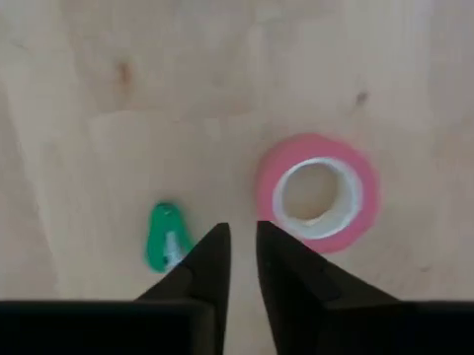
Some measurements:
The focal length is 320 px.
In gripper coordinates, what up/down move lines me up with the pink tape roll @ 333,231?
Move the gripper 3.4 cm down.
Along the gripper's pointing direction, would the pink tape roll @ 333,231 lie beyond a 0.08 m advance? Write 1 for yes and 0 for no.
0
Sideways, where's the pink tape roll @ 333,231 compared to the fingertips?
It's 5.8 cm to the right.
